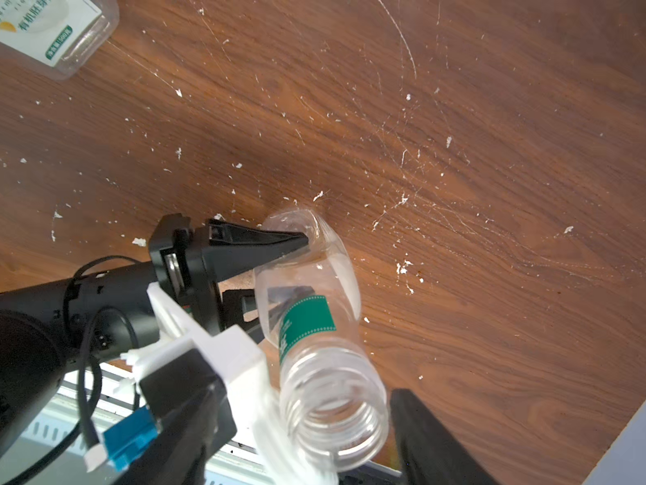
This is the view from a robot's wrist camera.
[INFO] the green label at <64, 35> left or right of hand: left
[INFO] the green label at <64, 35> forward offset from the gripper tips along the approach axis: 20 centimeters
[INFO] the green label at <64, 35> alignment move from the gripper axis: 18 centimeters to the left; 13 centimeters up
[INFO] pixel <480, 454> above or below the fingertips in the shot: below
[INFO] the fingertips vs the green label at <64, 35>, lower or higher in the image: lower
